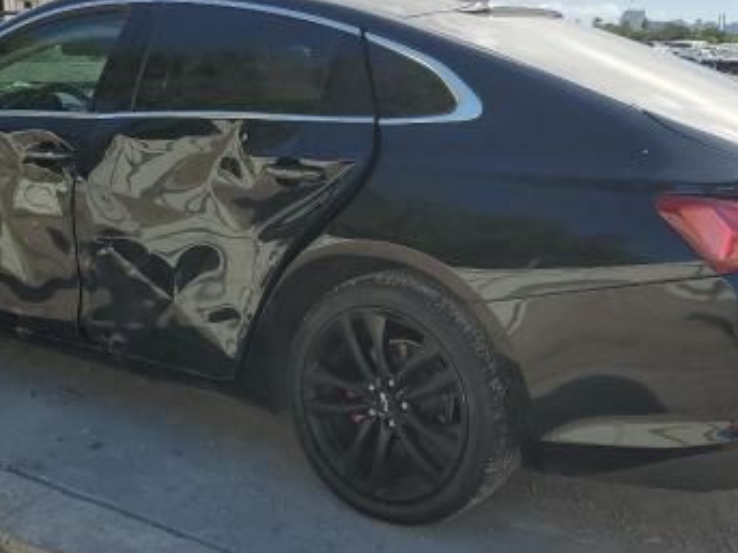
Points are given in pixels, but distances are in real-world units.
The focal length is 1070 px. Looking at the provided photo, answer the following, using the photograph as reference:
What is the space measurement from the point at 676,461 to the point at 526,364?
465 millimetres

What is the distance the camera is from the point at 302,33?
3.47 metres

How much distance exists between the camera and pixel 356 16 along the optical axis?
339cm

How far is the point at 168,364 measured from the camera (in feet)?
12.1

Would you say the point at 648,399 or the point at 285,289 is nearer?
the point at 648,399

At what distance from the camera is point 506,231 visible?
2959 millimetres

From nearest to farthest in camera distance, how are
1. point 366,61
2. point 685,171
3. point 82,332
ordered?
point 685,171 → point 366,61 → point 82,332

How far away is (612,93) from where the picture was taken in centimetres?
306

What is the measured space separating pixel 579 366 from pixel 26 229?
2.15 m

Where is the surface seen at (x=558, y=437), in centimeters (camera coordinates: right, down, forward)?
(52, 44, 298)

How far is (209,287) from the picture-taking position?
11.6 feet

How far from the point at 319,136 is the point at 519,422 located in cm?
104

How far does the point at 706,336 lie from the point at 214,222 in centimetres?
158

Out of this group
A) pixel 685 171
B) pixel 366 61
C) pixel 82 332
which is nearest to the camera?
pixel 685 171

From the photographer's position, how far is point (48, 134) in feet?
12.7

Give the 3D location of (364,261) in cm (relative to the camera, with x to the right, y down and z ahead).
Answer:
(-1, -5, 325)

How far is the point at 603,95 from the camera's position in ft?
9.92

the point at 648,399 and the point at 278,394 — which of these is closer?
the point at 648,399

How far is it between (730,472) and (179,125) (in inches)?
79.3

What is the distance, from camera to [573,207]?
288 cm

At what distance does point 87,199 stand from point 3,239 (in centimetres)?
48

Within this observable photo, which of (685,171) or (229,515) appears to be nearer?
(685,171)

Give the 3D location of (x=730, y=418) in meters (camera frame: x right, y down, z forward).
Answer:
(0.93, 0.37, 2.82)
